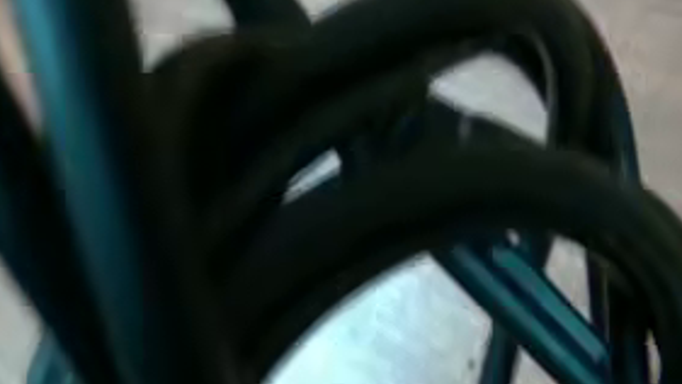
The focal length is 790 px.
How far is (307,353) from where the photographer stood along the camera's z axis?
335 millimetres

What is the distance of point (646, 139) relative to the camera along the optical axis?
33.2 cm

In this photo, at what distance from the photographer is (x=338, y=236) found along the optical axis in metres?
0.08

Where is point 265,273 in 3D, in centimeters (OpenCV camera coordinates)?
(-0.7, 0.7, 7.1)

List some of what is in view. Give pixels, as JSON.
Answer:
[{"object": "cables", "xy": [321, 300]}]

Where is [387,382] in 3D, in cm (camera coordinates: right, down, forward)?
(1.9, 7.8, 31.7)

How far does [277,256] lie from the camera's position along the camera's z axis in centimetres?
7.2

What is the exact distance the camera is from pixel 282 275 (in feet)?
0.24

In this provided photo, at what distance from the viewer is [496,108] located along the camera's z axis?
383mm

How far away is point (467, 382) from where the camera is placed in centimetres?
30.7

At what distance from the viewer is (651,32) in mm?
355
